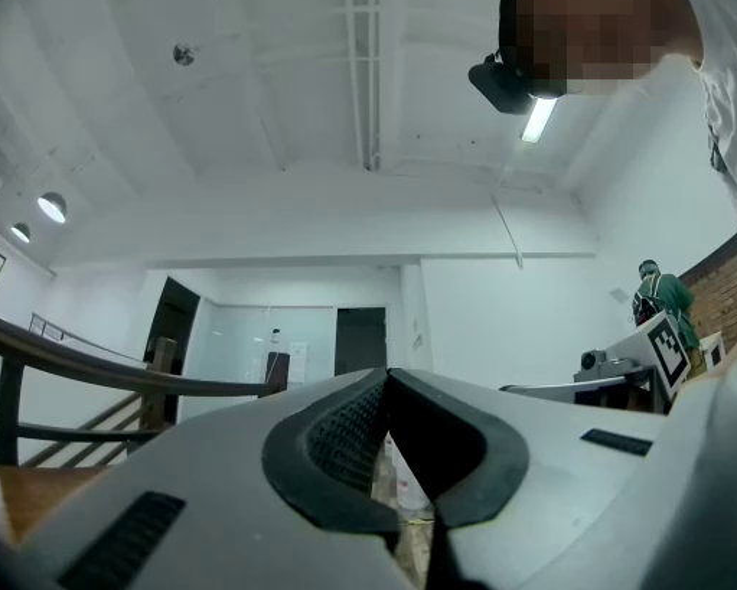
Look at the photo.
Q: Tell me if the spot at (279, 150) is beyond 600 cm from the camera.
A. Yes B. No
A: B
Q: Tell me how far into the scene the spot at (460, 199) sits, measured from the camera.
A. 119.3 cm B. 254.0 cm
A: B
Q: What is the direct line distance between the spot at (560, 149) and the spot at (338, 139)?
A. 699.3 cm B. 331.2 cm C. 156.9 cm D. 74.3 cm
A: B
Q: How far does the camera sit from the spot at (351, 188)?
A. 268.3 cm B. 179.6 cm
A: A
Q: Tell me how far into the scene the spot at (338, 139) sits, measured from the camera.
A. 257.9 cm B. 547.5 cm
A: A
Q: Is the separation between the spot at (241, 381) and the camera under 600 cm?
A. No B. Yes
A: B
